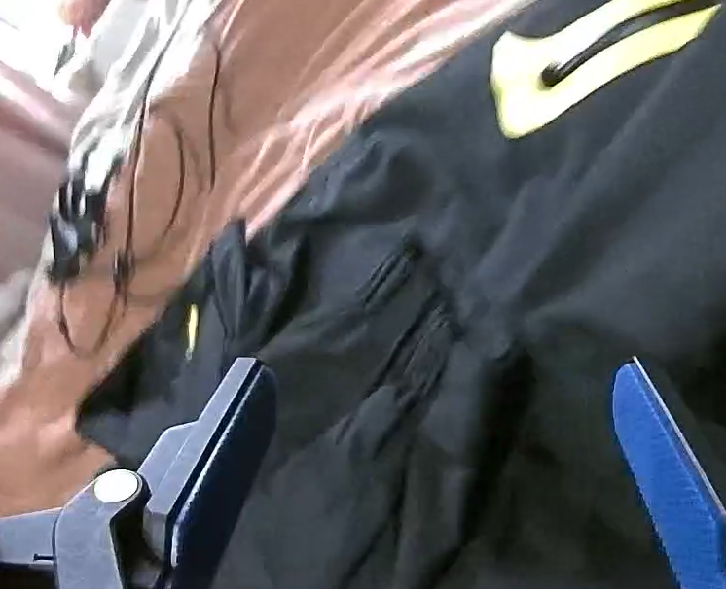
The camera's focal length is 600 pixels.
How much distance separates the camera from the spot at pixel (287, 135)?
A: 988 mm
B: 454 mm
B
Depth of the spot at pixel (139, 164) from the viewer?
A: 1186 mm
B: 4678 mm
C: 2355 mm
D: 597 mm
D
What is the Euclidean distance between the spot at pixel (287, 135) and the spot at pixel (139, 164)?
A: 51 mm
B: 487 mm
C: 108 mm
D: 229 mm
D
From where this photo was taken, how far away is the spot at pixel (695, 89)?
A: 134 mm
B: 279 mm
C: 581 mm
A
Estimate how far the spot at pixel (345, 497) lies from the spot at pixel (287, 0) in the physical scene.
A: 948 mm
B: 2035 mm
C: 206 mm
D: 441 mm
D
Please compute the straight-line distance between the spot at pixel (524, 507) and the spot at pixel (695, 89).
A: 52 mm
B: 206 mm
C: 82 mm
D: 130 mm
D
